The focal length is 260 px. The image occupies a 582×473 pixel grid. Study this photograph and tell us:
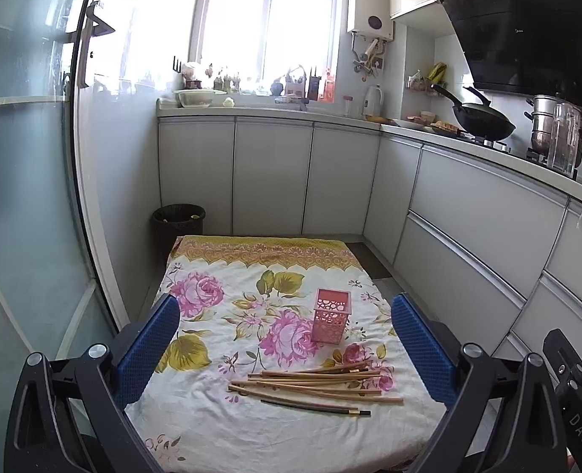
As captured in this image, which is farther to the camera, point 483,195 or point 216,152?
point 216,152

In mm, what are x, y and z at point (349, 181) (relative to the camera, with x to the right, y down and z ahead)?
(340, -317, 1455)

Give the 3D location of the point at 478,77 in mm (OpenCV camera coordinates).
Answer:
(1061, -869, 966)

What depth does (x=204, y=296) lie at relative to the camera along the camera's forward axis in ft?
2.11

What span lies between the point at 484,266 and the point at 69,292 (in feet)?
3.68

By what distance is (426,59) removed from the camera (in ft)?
4.50

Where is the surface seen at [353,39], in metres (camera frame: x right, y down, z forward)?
(0.471, -1.442, 1.478)

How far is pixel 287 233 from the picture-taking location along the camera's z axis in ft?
5.03

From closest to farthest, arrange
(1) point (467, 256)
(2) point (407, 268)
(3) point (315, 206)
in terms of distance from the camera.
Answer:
(1) point (467, 256) → (2) point (407, 268) → (3) point (315, 206)

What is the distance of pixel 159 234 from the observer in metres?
1.10

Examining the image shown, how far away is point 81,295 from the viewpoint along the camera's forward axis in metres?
0.38

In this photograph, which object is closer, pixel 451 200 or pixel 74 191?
pixel 74 191

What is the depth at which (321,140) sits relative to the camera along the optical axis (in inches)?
51.91

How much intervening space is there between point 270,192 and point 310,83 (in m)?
0.93

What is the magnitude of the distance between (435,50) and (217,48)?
162.8 centimetres

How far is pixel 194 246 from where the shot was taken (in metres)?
0.85

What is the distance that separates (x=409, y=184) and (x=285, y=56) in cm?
134.5

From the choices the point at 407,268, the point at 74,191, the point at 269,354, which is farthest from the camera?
the point at 407,268

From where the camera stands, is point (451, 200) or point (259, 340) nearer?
point (259, 340)

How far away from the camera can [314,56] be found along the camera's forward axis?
1.65 meters

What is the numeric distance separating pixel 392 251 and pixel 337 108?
1.13 metres

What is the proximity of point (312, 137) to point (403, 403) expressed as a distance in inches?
48.87

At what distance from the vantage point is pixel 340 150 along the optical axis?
136.0 cm
